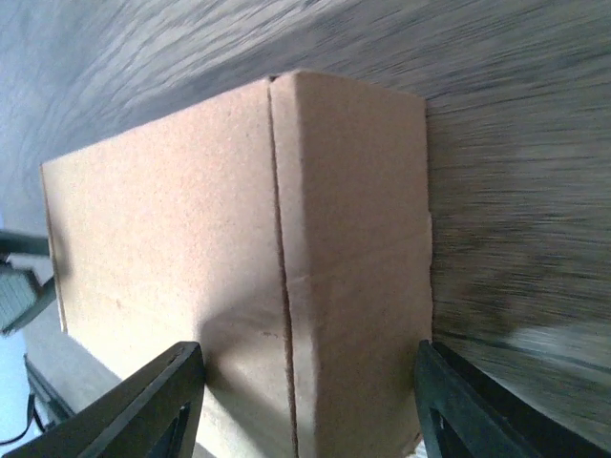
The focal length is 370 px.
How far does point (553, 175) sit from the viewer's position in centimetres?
8.1

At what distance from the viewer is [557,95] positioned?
0.08 metres

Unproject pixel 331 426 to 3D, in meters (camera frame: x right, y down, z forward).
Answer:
(0.006, 0.039, 0.074)

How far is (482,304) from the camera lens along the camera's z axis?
95 mm

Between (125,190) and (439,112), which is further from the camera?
(125,190)

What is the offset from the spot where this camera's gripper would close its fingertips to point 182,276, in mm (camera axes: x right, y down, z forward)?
(-33, -22, 2)

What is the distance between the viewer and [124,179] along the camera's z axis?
11.6 cm

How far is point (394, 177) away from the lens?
0.09m

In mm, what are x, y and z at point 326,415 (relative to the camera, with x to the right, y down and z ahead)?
(5, 37, 73)

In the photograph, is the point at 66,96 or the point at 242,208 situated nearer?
the point at 242,208

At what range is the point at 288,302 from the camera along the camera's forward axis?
7.1cm

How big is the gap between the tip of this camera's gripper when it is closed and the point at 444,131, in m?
0.07

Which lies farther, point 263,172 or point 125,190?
point 125,190

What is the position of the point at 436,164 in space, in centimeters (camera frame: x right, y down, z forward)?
(3.5, -1.7, 9.8)

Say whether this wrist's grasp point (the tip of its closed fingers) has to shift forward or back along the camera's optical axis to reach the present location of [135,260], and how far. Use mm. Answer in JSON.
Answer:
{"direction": "forward", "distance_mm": 23}

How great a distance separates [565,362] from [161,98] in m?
0.20

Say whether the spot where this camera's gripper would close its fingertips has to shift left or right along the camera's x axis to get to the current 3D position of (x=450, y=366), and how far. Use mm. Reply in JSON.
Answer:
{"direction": "right", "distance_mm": 28}

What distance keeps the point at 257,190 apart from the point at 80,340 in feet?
0.53

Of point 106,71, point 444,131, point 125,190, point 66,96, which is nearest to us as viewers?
point 444,131

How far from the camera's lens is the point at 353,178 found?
0.244 feet

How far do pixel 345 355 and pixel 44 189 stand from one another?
0.625 ft

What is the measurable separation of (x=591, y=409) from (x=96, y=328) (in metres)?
0.17

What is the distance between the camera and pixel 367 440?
0.08 metres

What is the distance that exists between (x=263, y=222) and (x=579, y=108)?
6.9 centimetres

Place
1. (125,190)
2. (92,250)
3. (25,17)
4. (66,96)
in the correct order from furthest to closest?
1. (25,17)
2. (66,96)
3. (92,250)
4. (125,190)

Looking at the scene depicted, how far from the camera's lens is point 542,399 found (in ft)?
0.29
